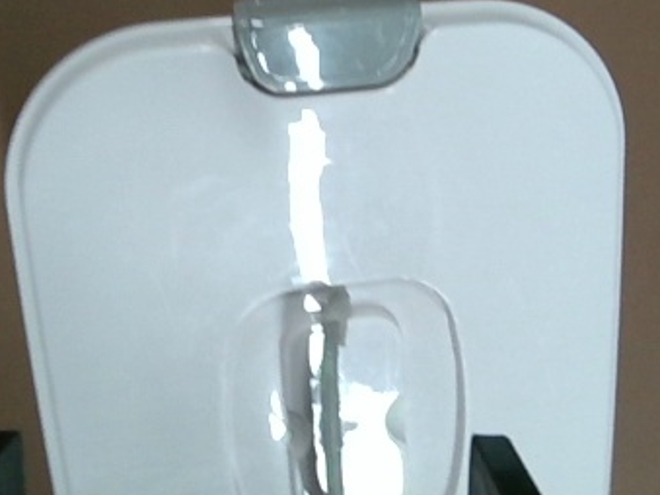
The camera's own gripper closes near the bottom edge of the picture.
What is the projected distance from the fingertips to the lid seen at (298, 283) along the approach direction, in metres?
0.126
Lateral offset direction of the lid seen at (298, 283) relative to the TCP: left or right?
right
